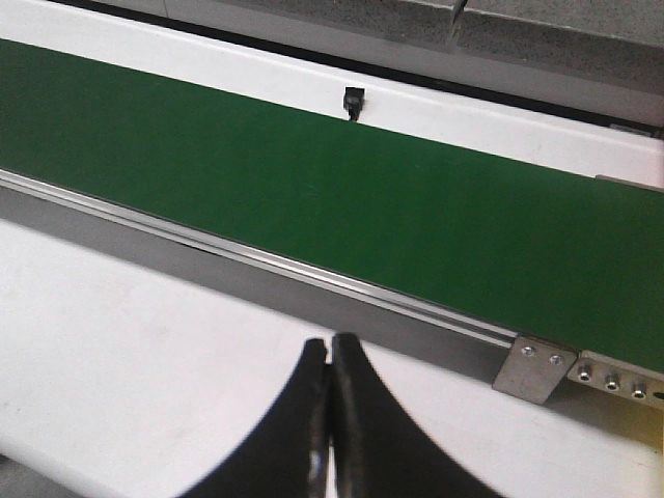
Relative to the camera, the spot at <125, 250> sits at a depth of 41.7 centimetres.
The depth at the spot at <197, 252> is 36.0 centimetres.
For the spot at <42, 359> versus the spot at <183, 473>, closer to the camera is the spot at <183, 473>.
Going straight from the spot at <183, 473> to the spot at <460, 396> covers 18.2 centimetres.
The depth at the spot at <460, 396> is 34.1 centimetres.
The spot at <45, 380> sits 35.1 centimetres from the camera.
